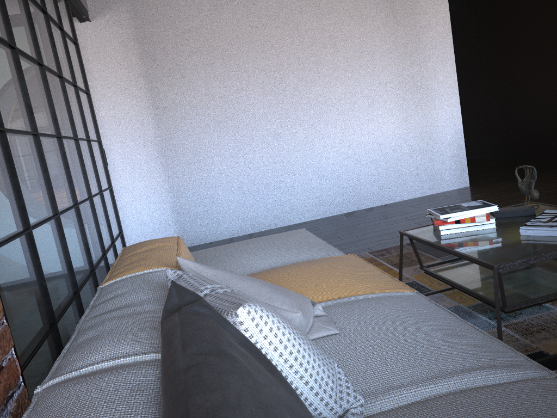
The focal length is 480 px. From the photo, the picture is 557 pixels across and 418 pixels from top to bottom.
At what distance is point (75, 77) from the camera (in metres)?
3.33

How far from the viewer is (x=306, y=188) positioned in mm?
5282

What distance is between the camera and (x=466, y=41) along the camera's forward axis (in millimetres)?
7594

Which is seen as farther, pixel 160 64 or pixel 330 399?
pixel 160 64

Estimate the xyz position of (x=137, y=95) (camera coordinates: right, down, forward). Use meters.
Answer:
(-1.40, -1.16, 4.82)

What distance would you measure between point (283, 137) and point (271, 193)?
61 centimetres

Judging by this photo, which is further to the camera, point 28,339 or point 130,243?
point 130,243

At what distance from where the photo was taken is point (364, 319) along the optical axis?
142 cm

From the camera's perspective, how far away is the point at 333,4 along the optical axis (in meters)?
5.09

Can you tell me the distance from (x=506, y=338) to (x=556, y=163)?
5.07m

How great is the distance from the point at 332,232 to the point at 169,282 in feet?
11.4

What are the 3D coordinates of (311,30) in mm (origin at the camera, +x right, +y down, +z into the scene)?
(352, -1909, 5080)

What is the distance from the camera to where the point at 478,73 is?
7.47 m

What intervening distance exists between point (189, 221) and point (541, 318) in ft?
11.9

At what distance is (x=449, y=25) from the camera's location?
17.6ft

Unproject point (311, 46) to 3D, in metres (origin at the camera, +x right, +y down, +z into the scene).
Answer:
(0.35, -1.75, 5.10)

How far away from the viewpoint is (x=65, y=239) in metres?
2.24

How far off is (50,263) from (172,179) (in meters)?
3.05

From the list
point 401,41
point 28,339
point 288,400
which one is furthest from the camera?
point 401,41

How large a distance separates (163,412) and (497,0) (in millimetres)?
7607

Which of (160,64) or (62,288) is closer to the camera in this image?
(62,288)

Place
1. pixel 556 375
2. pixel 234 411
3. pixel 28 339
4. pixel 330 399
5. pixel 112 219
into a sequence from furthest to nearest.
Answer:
pixel 112 219 > pixel 28 339 > pixel 556 375 > pixel 330 399 > pixel 234 411

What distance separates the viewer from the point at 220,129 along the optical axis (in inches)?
198
